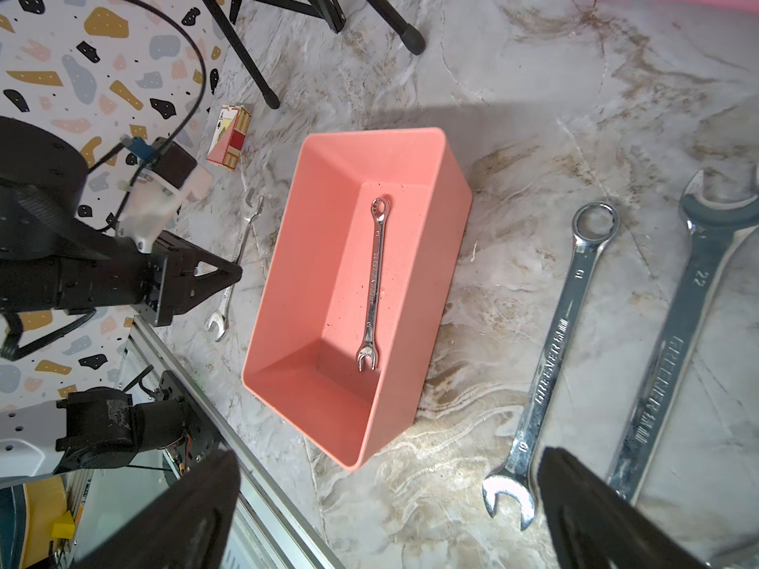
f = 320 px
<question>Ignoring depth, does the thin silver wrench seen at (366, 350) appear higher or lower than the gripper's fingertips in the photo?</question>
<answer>Higher.</answer>
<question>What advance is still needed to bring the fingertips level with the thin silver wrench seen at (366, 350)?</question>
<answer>Approximately 20 centimeters.</answer>
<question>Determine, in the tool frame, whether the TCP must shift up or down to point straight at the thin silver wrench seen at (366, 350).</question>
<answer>Down.</answer>
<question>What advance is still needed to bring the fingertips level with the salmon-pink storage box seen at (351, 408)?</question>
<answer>Approximately 16 centimeters.</answer>
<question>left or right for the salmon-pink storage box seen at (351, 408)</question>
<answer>Left.</answer>
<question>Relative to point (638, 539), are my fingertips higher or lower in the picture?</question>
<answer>Higher.</answer>
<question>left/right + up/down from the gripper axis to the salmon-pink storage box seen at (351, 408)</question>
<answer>Left: 4 centimeters and down: 15 centimeters.</answer>
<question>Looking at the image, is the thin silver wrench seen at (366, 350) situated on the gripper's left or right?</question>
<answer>Left.</answer>
